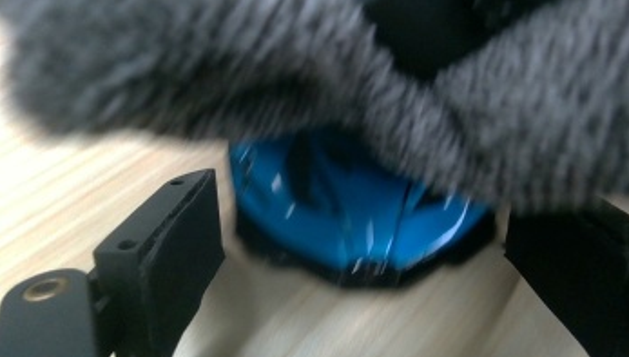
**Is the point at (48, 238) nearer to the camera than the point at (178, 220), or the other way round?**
point at (178, 220)

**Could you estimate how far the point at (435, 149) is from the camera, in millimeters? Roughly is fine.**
63

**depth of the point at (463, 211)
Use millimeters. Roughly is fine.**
82

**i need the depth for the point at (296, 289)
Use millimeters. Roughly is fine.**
100

